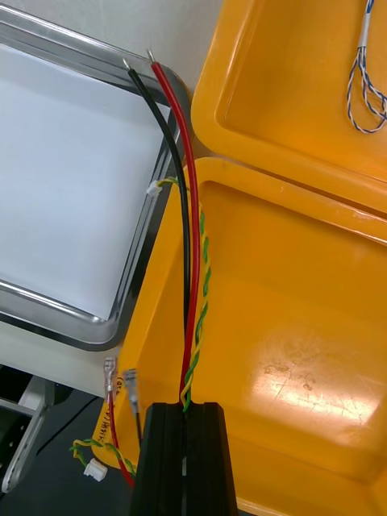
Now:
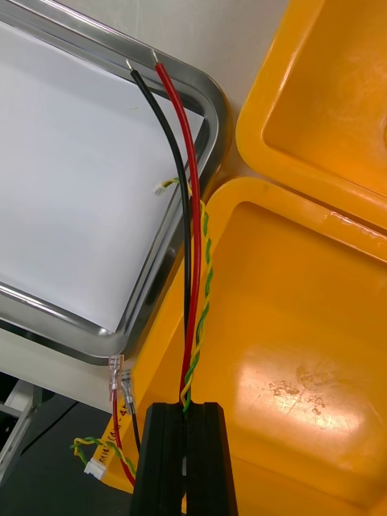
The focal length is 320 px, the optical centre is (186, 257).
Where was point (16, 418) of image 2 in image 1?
[30, 416]
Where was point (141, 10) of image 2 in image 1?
[105, 14]
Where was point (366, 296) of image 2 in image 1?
[344, 269]
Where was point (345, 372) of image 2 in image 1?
[332, 347]
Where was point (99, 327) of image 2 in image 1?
[92, 316]
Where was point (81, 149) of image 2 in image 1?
[62, 147]
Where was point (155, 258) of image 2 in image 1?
[137, 245]
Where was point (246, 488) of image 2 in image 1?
[245, 466]
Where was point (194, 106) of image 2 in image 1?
[162, 99]
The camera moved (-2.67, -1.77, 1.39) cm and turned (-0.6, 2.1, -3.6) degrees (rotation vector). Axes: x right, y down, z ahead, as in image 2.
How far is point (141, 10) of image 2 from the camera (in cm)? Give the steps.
In image 1: (105, 14)
Lens distortion: too large to triangulate
Depth ≈ 21.9 cm
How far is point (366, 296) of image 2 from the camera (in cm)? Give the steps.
In image 1: (344, 269)
Lens distortion: small
With the camera's turn undone = (344, 269) rotated by (0.6, -2.1, 3.6) degrees = (329, 275)
Shift in x = 329 - 366 = -37 px
Pixels from centre = 329 - 186 = 143 px
Depth = (focal length × move right - pixels from centre × move ahead) / shift = (320 × (-2.67) - 143 × 1.39) / (-37) = (-854.4 - 198.77) / (-37) = -1053.17 / (-37) = 28.5 cm
